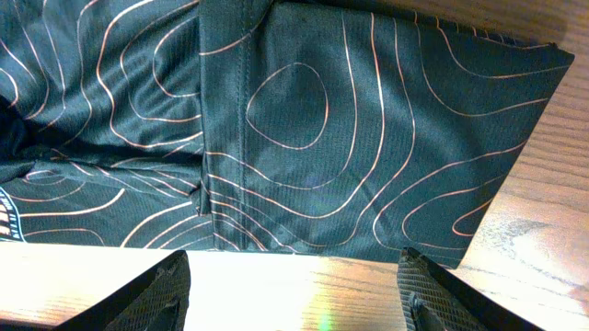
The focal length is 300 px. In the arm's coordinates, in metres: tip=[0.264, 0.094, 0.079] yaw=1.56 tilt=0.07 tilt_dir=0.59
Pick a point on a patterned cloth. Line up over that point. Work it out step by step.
Patterned cloth: at (285, 127)
Spot straight below the gripper: (287, 159)
Offset right in the image ~ 0.000 m
Offset up in the image ~ 0.018 m
Image right, in the arm's axes = (cos(yaw), sin(yaw)) = (cos(1.56), sin(1.56)) = (0.011, 1.000)
Image up, in the arm's axes = (-sin(yaw), cos(yaw)) = (-1.000, 0.011)
Move = offset right * image right + offset up * image up = 0.000 * (0.011, 1.000) + 0.018 * (-1.000, 0.011) = (-0.018, 0.000) m
Goal = tip + move = (0.264, 0.094) + (-0.018, 0.000) = (0.246, 0.094) m
Length of the move = sqrt((-0.018)**2 + 0.000**2) = 0.018 m
Lined up before moving (within 0.02 m)? 0.018 < 0.02, so yes
